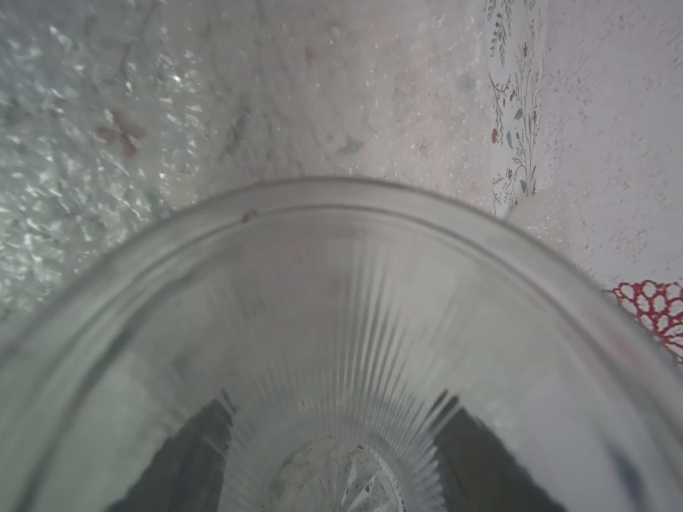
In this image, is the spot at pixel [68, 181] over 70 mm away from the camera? Yes.
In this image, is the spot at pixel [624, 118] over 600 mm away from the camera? No.
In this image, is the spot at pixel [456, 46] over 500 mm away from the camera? No.
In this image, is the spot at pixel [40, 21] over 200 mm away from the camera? No.
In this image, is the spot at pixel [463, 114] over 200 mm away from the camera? Yes.
